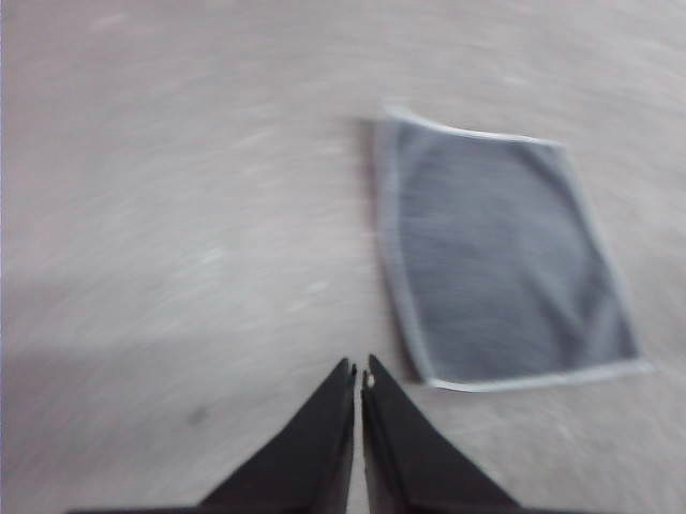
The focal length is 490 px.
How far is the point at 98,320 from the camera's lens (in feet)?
0.96

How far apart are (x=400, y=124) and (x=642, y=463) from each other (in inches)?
13.71

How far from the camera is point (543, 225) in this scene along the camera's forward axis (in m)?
0.47

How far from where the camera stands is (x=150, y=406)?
280 millimetres

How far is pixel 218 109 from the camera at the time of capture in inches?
16.01

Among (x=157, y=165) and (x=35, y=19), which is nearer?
(x=157, y=165)

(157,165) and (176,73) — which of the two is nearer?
(157,165)

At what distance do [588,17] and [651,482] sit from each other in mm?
650

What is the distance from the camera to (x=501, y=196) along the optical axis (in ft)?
1.53

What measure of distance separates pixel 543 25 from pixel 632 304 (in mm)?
420

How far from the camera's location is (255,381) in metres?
0.31

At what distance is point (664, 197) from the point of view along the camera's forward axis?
1.830 feet

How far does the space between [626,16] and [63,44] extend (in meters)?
0.80

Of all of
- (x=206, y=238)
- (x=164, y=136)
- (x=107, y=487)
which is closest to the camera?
(x=107, y=487)

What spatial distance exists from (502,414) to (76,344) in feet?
0.92

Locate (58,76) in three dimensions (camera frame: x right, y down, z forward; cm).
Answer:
(-22.6, -13.7, 37.1)

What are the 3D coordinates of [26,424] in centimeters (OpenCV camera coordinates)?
(-17.4, 8.8, 25.6)

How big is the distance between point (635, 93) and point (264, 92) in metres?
0.51

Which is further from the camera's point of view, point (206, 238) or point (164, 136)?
point (164, 136)

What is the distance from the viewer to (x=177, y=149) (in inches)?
14.72

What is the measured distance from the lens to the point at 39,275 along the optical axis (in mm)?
295

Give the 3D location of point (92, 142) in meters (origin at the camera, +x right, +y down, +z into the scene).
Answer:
(-0.190, -0.082, 0.353)

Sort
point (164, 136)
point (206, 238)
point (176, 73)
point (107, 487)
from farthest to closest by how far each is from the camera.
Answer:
point (176, 73)
point (164, 136)
point (206, 238)
point (107, 487)
